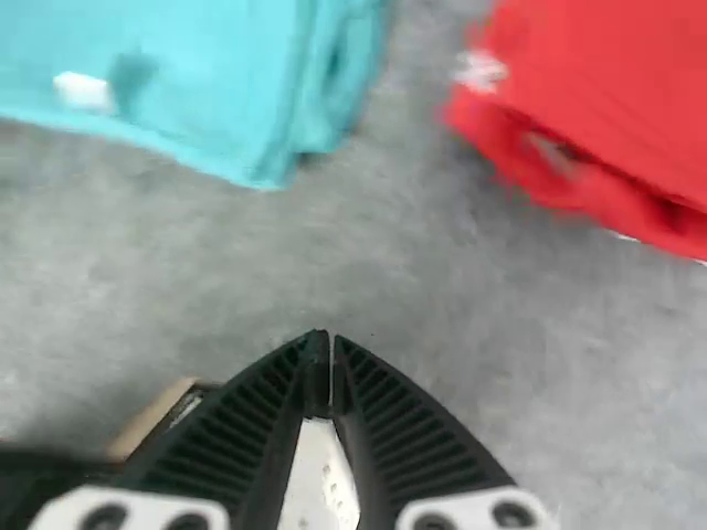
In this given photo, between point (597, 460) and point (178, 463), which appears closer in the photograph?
point (178, 463)

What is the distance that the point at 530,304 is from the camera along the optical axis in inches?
8.94

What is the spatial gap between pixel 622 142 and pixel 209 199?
0.15 meters

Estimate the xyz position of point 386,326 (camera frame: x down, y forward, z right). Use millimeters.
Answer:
(30, 229, 17)

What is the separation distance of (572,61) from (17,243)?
226 mm

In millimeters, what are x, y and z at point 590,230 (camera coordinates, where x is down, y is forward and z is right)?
(-14, 218, 104)

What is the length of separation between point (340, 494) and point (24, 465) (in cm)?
15.3

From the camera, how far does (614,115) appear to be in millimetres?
161

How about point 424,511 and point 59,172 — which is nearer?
point 424,511

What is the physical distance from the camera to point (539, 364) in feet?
0.78

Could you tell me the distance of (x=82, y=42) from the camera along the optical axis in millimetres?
193

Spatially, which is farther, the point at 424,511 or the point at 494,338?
the point at 494,338

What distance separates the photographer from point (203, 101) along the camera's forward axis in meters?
0.20

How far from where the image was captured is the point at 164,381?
23.6 centimetres

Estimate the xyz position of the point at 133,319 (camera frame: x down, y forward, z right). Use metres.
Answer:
(0.026, 0.226, -0.097)

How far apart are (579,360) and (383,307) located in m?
0.10

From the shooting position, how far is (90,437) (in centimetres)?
24.5

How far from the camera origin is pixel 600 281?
22.5 centimetres

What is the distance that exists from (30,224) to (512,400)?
23.0 cm

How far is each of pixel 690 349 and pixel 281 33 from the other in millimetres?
229

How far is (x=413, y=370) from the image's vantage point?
0.24 metres
